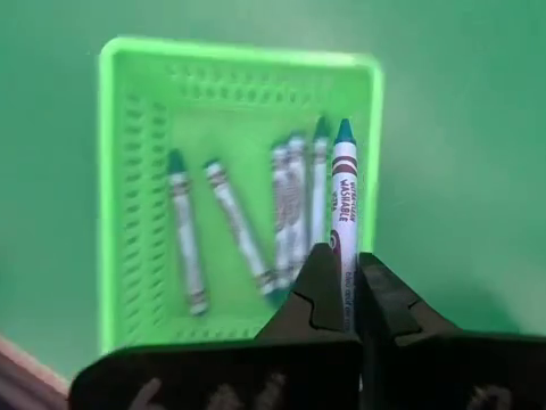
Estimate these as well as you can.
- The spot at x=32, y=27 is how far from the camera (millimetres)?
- 206 millimetres
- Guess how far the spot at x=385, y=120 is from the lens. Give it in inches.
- 8.1 inches
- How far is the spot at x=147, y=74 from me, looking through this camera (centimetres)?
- 16.6 centimetres
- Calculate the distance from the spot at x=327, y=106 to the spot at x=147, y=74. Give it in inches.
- 3.4 inches
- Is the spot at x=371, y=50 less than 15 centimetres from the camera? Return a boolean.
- false
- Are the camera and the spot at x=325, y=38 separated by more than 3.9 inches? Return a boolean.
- true
